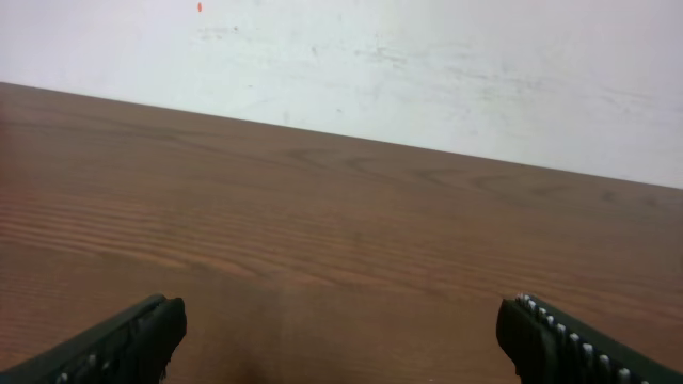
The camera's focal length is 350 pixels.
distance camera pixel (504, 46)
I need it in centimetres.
Close to 53.9 centimetres.
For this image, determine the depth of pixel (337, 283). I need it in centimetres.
Estimated at 33.0 centimetres.
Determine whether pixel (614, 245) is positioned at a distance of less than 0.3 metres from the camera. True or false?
false
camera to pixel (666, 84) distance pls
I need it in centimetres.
I'd estimate 57.5 centimetres.
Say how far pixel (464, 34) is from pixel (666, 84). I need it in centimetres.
Straight line: 36.2 centimetres.
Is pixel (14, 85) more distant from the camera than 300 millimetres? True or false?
true
